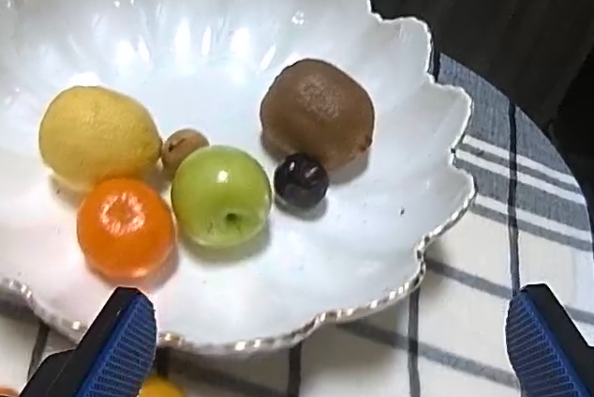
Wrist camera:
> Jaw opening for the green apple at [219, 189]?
Approximately 4.6 cm
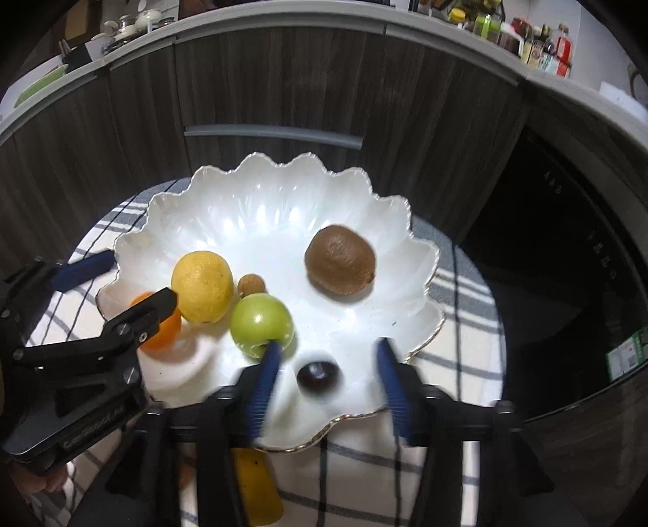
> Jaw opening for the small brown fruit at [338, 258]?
Approximately 6.1 cm
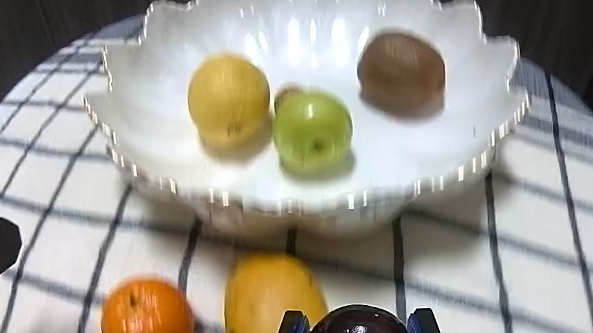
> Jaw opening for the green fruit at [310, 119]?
Approximately 4.5 cm
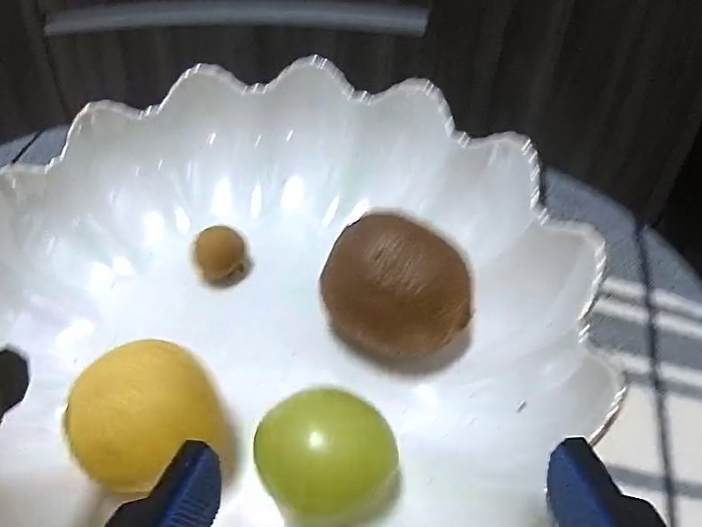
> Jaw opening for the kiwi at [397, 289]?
Approximately 6.2 cm
